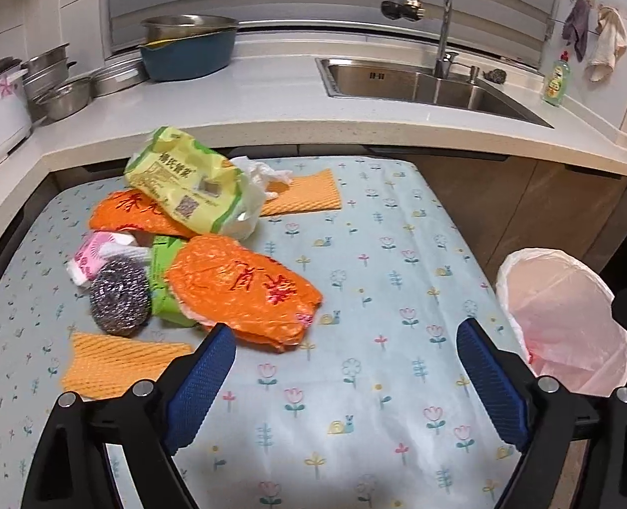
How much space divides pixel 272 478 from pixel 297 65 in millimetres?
850

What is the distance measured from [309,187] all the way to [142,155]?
0.694 ft

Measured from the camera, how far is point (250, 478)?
0.566 feet

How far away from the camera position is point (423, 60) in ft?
2.718

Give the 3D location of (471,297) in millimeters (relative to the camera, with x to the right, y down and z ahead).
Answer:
(160, 46, 282)

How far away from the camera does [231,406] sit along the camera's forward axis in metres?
0.212

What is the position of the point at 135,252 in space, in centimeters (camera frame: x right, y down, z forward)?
(-17.9, 0.0, 27.2)

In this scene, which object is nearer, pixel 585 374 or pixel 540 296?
pixel 585 374

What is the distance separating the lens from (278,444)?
0.192m

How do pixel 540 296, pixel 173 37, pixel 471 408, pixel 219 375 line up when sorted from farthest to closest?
1. pixel 173 37
2. pixel 540 296
3. pixel 471 408
4. pixel 219 375

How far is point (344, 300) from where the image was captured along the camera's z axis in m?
0.284

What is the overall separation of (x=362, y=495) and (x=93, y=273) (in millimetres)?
323

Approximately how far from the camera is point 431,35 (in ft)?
2.624

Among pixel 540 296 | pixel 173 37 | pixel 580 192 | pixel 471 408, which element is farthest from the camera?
pixel 580 192

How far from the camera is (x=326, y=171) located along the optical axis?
0.402 meters

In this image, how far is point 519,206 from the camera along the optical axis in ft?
1.958

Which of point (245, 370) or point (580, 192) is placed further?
point (580, 192)

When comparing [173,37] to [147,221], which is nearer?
[147,221]

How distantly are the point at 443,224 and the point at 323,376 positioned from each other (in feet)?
0.794

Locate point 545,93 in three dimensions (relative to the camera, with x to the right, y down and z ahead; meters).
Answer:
(0.823, -0.572, 0.753)

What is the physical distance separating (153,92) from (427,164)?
0.621 metres

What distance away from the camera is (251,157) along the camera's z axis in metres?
0.470

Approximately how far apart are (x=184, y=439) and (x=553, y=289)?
1.698ft
